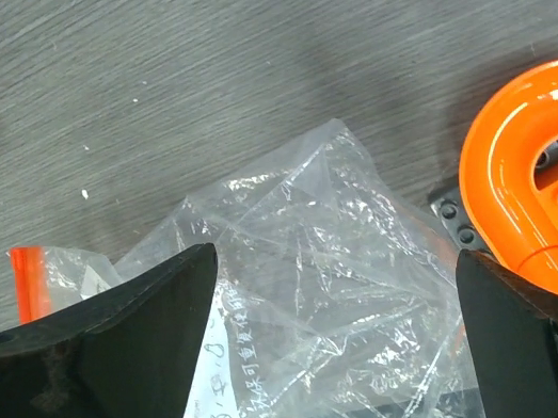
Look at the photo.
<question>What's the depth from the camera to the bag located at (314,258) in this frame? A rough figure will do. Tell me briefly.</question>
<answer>Approximately 26 centimetres.</answer>
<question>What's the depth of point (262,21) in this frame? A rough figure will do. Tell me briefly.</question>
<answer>Approximately 23 centimetres.</answer>
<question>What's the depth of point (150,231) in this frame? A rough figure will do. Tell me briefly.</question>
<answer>Approximately 29 centimetres.</answer>
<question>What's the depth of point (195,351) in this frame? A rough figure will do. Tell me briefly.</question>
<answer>Approximately 14 centimetres.</answer>
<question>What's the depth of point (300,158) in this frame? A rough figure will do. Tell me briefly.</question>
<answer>Approximately 25 centimetres.</answer>
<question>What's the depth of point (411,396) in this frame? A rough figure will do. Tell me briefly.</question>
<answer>Approximately 26 centimetres.</answer>
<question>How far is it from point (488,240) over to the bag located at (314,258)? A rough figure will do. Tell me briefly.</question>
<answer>Roughly 10 centimetres.</answer>
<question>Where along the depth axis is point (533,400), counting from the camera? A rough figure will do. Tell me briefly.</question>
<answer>The camera is 8 centimetres from point (533,400).</answer>
